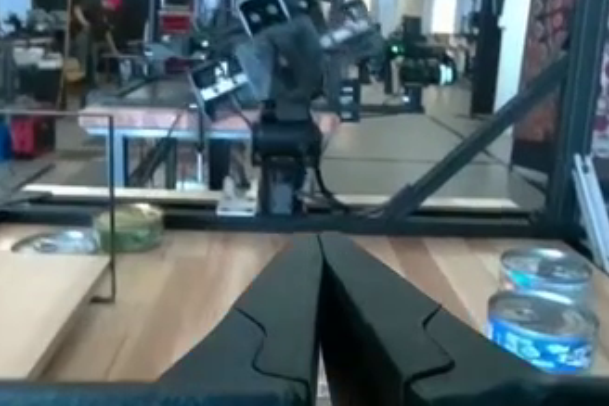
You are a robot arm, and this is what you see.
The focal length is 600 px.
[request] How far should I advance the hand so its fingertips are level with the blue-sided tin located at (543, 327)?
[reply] 30.5 cm
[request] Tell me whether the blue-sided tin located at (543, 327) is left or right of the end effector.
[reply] right
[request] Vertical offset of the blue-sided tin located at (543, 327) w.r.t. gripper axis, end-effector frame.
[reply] down by 23.4 cm
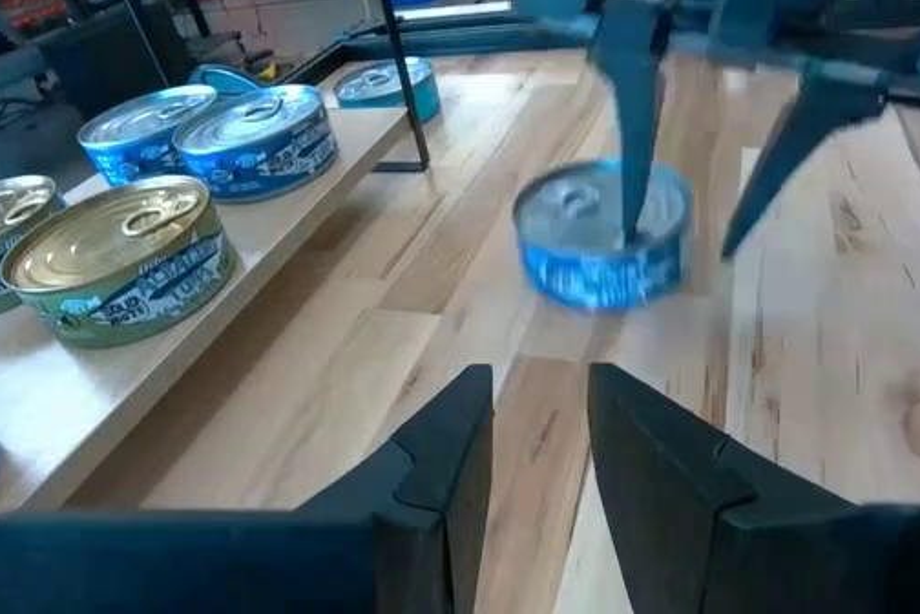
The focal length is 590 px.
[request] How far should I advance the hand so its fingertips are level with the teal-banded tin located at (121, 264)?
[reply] 12.1 cm
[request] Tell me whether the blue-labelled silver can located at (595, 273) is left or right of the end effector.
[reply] right
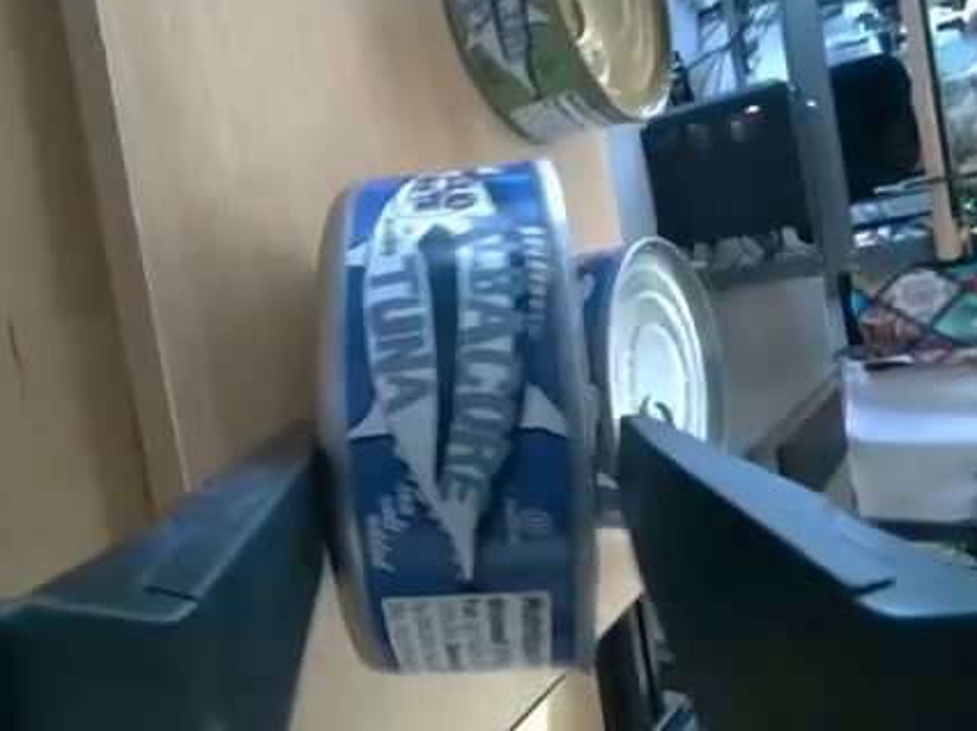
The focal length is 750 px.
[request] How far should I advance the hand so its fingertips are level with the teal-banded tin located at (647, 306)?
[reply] 10.3 cm
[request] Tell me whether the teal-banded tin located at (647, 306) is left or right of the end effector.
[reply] right
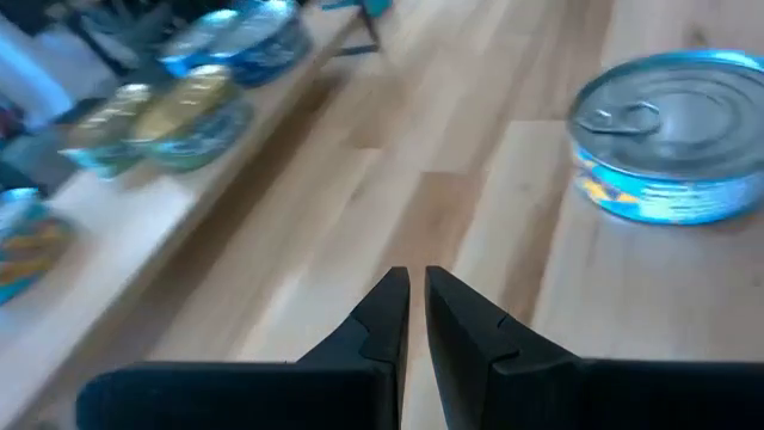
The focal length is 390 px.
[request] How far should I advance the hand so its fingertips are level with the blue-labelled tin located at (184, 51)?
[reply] 29.2 cm
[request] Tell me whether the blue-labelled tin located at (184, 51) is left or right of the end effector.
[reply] left
